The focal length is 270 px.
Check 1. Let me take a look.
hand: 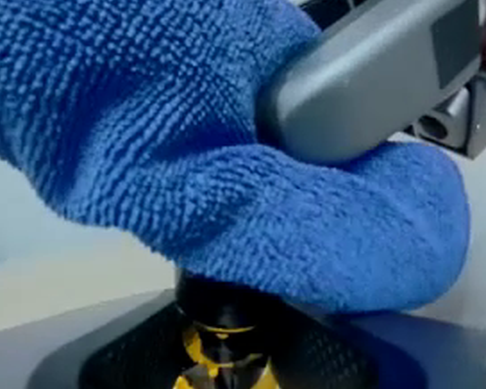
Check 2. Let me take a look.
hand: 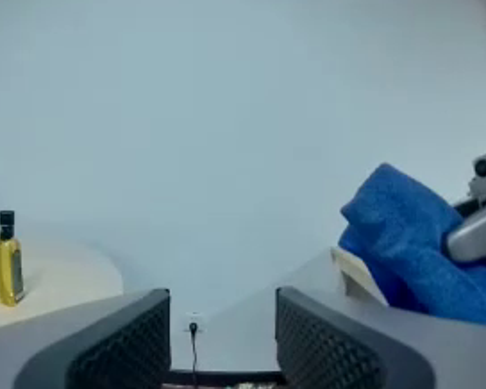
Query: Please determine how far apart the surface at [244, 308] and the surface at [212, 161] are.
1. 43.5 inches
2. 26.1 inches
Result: 2
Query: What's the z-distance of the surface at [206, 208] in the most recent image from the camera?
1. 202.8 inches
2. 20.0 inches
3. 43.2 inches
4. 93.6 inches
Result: 3
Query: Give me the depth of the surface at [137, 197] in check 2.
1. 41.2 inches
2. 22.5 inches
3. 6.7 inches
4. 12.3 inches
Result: 1
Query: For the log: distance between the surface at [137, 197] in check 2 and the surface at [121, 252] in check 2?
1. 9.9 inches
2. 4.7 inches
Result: 1
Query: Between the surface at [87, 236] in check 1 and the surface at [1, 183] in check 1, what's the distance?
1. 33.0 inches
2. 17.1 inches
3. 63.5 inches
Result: 2
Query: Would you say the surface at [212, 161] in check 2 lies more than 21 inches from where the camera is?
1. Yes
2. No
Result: 1
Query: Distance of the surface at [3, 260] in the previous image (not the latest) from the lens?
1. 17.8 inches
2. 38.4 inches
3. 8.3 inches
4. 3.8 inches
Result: 2
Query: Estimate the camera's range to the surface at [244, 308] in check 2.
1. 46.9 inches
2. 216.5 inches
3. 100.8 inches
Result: 1
